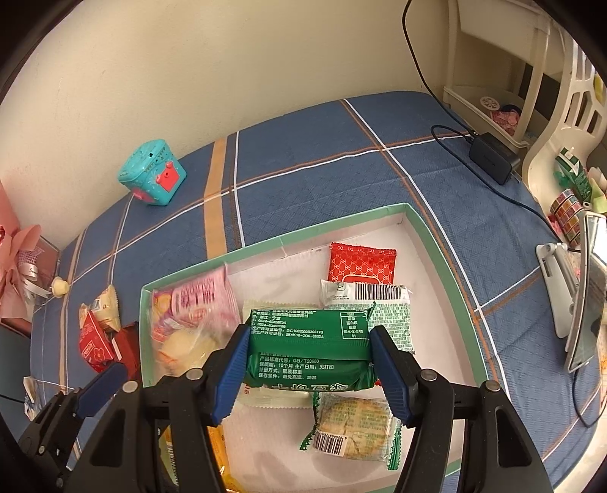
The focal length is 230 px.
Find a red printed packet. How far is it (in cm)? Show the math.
Location: (353, 264)
Opposite edges: (330, 261), (394, 266)
Apparent size = √((394 − 330)² + (266 − 261)²) = 64 px
True size ≈ 5.7 cm
Depth = focal length × true size / apparent size = 230 × 5.7 / 64 = 20.5 cm
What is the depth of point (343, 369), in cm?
10.3
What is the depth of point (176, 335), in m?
0.16
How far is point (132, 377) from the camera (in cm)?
17.6
